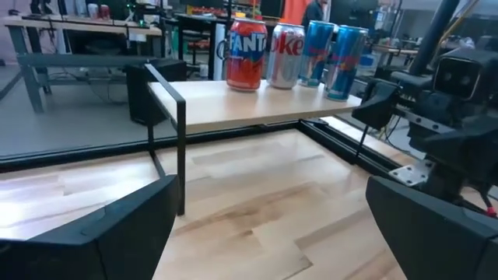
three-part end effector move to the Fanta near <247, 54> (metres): 0.019 to the left, 0.050 up, 0.376 forward
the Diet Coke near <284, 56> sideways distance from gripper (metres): 0.054 to the right
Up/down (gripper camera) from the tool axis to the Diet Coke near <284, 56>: up
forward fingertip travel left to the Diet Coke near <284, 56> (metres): 0.432
